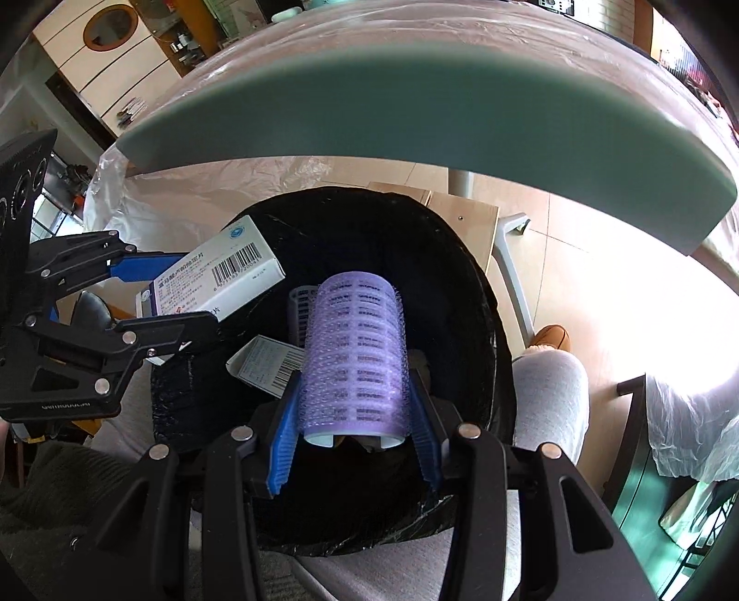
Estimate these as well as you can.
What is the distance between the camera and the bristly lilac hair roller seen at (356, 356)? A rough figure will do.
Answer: Approx. 10 centimetres
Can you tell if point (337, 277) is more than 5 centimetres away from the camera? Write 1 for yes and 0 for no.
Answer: 1
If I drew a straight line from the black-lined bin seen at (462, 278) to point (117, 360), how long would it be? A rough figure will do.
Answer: Approx. 17 centimetres
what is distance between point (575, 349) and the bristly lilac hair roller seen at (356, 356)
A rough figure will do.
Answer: Approx. 90 centimetres
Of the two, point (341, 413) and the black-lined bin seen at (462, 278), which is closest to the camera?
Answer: Point (341, 413)
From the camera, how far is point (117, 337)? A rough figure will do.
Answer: Approx. 9 centimetres
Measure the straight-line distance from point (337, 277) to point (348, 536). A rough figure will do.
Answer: Approx. 13 centimetres
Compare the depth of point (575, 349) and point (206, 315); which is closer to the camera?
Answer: Point (206, 315)
